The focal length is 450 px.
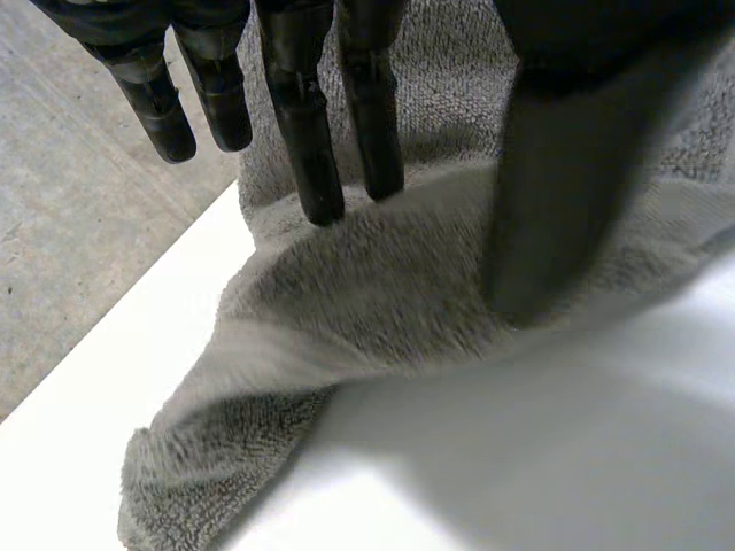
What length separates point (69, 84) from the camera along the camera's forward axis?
548 millimetres

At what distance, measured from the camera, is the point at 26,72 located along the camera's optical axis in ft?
1.72

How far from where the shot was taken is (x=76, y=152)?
22.08 inches

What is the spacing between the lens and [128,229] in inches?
23.80

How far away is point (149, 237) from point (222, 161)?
0.492 ft

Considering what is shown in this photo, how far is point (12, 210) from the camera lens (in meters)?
0.53

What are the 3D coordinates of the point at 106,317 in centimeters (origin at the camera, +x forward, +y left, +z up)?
(58.3, 34.1, -5.0)

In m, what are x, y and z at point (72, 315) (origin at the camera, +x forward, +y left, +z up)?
(0.583, 0.386, -0.047)

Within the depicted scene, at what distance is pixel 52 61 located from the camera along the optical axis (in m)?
0.54

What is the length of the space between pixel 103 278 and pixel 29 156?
167mm

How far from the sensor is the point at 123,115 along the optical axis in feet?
1.92

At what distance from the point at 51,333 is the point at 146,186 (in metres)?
0.23

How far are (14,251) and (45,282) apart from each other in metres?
0.05

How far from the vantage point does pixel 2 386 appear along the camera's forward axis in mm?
553

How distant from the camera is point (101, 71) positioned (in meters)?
0.56

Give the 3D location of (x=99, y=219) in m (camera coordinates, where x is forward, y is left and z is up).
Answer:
(0.585, 0.352, 0.078)

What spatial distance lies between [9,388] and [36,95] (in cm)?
36.0

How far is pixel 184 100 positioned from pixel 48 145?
176 mm
